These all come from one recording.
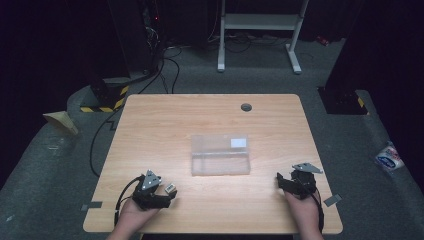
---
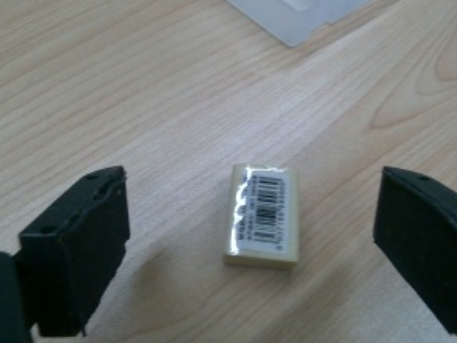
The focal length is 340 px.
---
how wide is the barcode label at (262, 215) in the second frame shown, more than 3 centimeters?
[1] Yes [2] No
2
